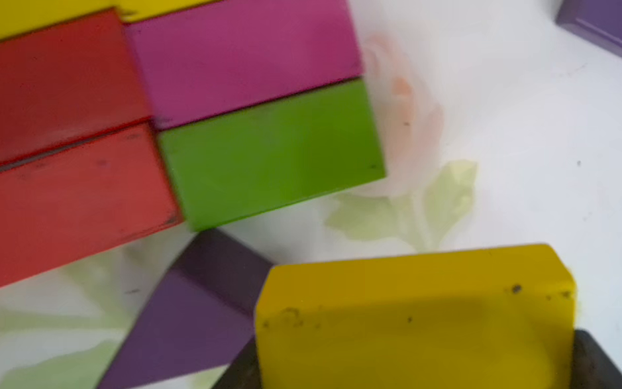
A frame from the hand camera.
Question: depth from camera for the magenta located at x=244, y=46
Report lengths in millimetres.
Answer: 131 millimetres

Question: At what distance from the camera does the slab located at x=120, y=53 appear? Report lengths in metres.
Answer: 0.136 metres

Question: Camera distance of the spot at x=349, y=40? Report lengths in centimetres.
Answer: 12.6 centimetres

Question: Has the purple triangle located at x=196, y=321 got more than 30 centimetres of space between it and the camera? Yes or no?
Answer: No

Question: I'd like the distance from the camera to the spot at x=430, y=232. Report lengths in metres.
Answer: 0.155 metres

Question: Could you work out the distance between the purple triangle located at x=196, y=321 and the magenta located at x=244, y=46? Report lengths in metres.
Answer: 0.072 metres

